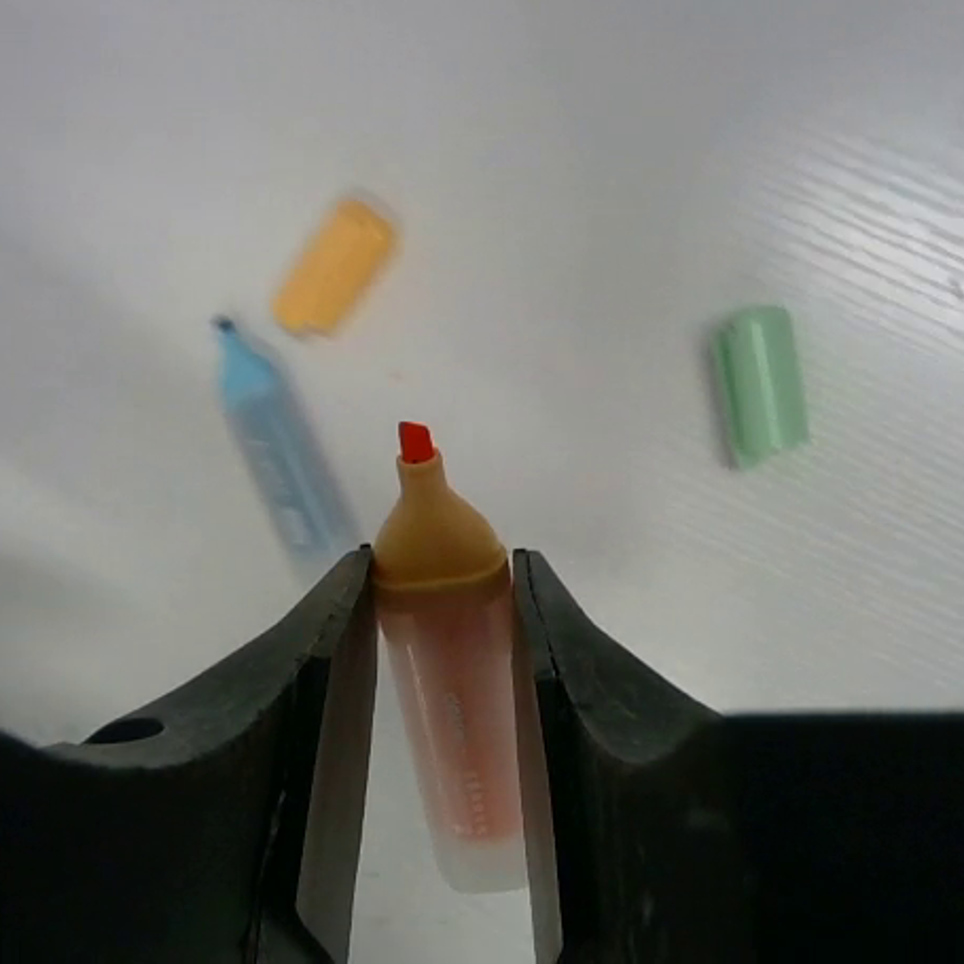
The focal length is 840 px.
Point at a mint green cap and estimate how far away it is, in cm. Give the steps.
Position in the image: (753, 350)
Edge pixels: (747, 308), (772, 454)
Size in the image = √((772 - 747)² + (454 - 308)²) = 148 px
Physical size ≈ 4.3 cm
Depth = focal length × physical size / size in the image = 840 × 4.3 / 148 = 24.4 cm
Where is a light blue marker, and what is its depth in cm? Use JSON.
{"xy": [314, 528], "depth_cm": 27.4}
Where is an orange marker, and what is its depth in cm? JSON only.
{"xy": [441, 570], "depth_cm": 13.3}
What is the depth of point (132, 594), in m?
0.31
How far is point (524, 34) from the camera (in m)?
0.25
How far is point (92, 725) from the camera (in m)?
0.32
